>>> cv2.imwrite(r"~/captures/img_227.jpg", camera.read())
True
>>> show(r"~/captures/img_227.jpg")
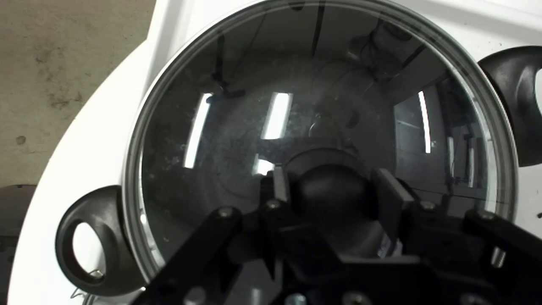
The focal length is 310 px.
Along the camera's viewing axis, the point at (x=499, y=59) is 0.215m out.
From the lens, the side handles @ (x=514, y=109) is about 0.209m away.
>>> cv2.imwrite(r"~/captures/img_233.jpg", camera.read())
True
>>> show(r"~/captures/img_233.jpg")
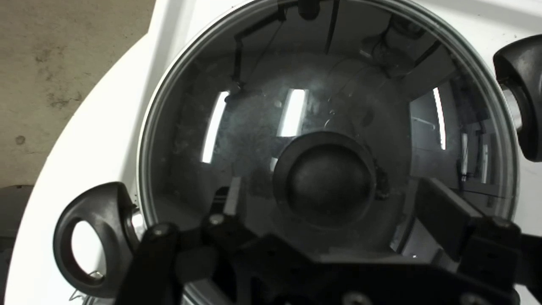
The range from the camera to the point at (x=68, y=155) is 0.365m.
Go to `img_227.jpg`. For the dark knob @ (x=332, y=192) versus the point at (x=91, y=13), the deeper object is the point at (x=91, y=13).
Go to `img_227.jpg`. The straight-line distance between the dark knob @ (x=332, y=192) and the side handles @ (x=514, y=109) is 0.151m.
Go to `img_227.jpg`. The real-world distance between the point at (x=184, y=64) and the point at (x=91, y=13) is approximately 1.213m.
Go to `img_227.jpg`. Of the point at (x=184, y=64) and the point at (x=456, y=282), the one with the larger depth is the point at (x=184, y=64).
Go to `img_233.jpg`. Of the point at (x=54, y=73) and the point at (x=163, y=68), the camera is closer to the point at (x=163, y=68).
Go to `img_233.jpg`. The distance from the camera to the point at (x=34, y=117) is 1.178m.
